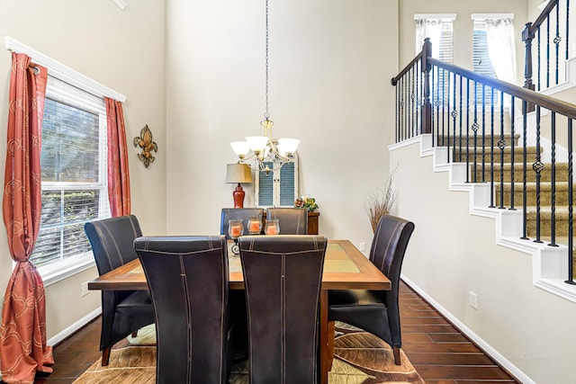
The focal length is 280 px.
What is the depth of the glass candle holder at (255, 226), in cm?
220.3
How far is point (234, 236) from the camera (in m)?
2.143
